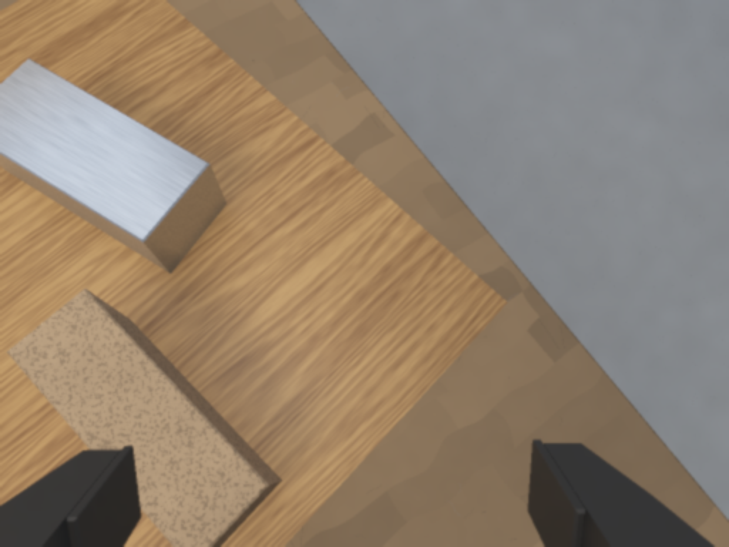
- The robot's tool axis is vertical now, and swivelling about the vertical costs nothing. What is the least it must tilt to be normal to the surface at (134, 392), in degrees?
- 0 deg
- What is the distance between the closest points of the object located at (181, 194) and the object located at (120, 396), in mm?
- 29 mm
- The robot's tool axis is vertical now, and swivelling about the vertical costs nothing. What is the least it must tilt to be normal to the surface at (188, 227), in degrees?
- 90 deg
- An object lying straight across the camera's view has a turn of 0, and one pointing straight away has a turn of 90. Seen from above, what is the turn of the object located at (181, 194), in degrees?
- 31 deg
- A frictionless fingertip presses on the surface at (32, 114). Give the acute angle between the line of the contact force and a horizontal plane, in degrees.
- 90 deg
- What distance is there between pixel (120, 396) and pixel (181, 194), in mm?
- 91 mm
